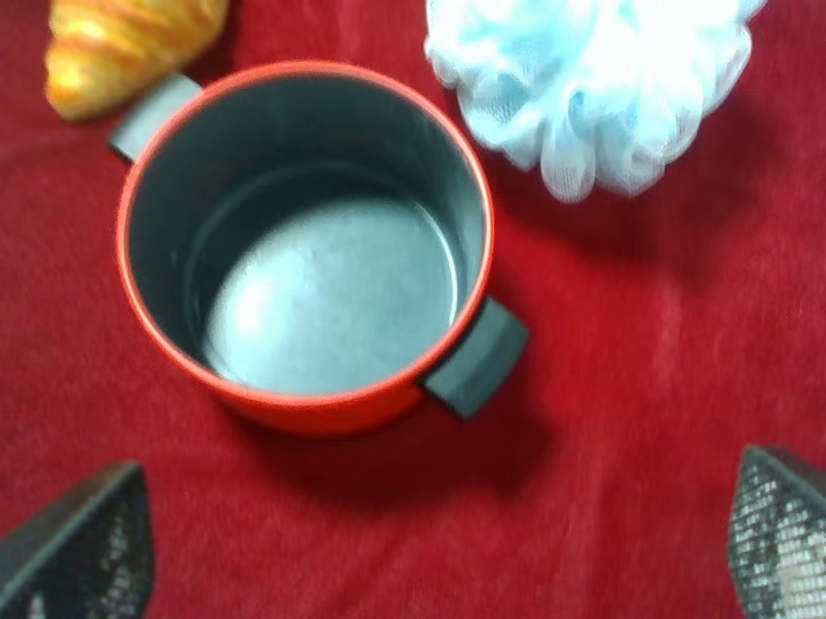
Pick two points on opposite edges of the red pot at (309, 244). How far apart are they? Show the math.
Real size ≈ 14.0 cm
Edges: (120, 270), (493, 227)
Size in the image = √((493 - 120)² + (270 - 227)²) = 375 px
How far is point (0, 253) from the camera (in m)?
0.37
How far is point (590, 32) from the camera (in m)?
0.30
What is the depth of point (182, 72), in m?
0.41
